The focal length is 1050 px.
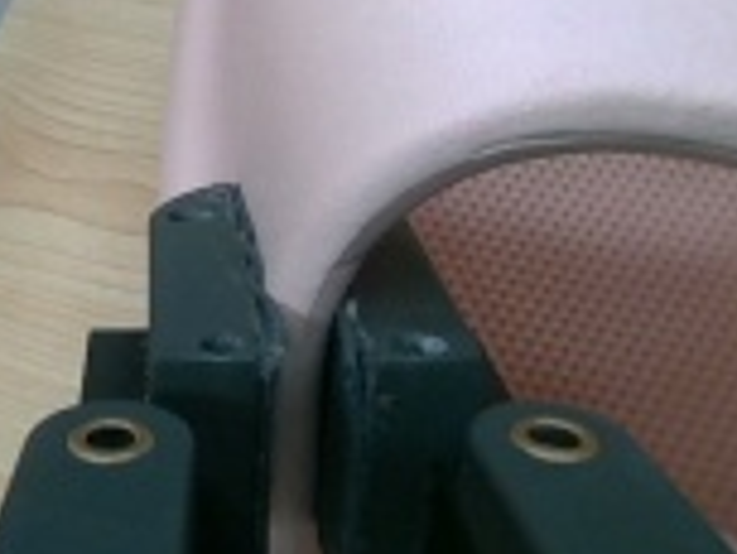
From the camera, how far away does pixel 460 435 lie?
0.08 m

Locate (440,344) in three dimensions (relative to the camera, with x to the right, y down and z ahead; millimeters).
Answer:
(5, 5, 79)

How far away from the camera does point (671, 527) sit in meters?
0.07

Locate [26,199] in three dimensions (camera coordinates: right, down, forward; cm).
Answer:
(-6.9, -1.5, 20.2)

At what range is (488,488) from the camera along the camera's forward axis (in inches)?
2.76

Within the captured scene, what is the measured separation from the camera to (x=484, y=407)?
0.08m

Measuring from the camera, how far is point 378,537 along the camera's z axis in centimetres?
7.9

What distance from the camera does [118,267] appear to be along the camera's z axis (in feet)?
0.63

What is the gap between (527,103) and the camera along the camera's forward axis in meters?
0.08

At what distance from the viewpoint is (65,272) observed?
193 mm

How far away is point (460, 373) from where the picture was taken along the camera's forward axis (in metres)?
0.08
